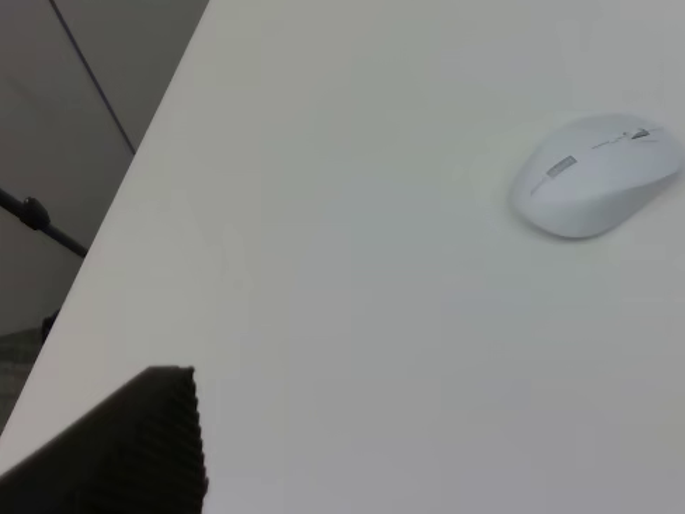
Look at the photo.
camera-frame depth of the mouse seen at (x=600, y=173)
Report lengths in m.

0.452 m

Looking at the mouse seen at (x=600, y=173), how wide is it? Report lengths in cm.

6.4 cm

